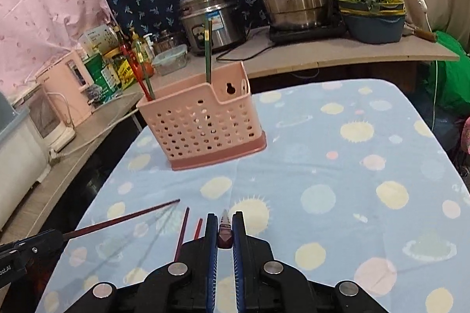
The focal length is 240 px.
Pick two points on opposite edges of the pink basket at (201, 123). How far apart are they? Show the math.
Real size ≈ 15.9 cm
Edges: (187, 78), (214, 163)
Size in pixels = √((214 − 187)² + (163 − 78)²) = 89 px
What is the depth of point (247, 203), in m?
0.337
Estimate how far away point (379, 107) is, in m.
0.400
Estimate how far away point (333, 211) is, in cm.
27.7
